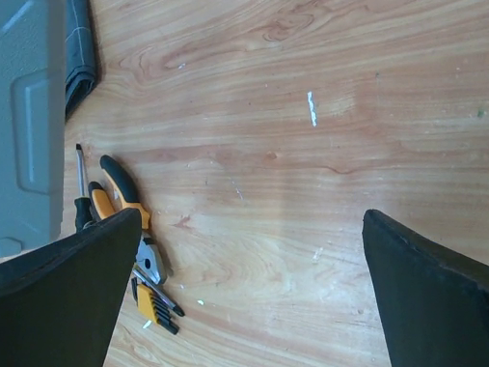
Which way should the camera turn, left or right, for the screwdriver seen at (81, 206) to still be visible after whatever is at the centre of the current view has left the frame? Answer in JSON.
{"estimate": "left"}

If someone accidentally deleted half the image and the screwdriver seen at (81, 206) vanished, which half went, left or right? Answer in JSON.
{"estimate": "left"}

